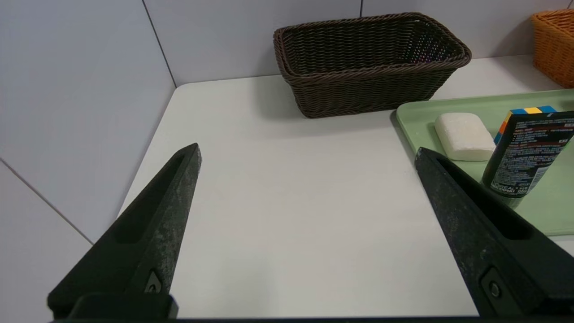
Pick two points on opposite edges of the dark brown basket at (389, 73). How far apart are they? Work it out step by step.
Actual size ≈ 29.0 cm
Opposite edges: (281, 73), (471, 53)
Apparent size = √((471 − 281)² + (73 − 53)²) = 191 px
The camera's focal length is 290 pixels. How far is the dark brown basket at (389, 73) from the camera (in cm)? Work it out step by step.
Distance from the camera = focal length × actual size / apparent size = 290 × 29.0 / 191 = 44.0 cm
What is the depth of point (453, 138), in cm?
40.6
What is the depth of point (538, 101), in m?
0.49
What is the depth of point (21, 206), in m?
0.26
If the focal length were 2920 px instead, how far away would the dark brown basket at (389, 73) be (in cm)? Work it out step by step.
Distance from the camera = focal length × actual size / apparent size = 2920 × 29.0 / 191 = 443.4 cm
